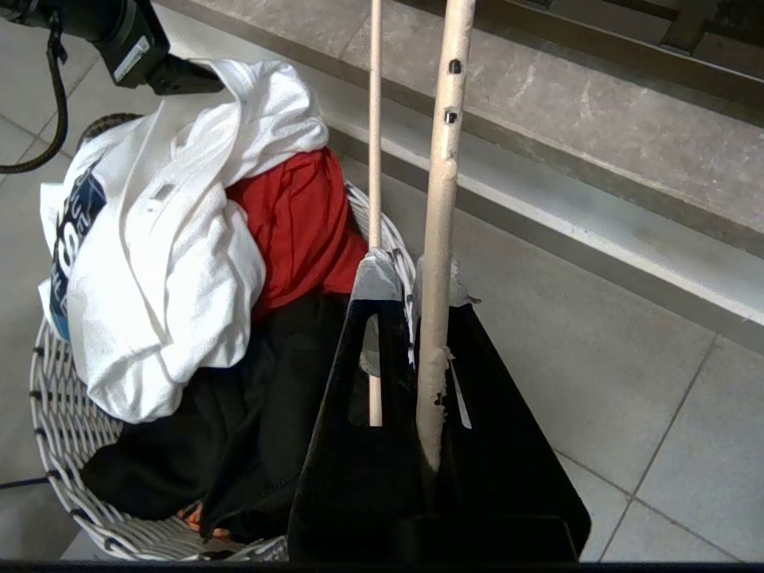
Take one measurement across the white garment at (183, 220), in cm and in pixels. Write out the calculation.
Real size ≈ 18.6 cm
Opposite edges: (119, 126), (250, 317)
Size in pixels = √((250 − 119)² + (317 − 126)²) = 232 px
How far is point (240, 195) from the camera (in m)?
0.41
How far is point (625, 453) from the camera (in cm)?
64.2
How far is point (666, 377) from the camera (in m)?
0.65
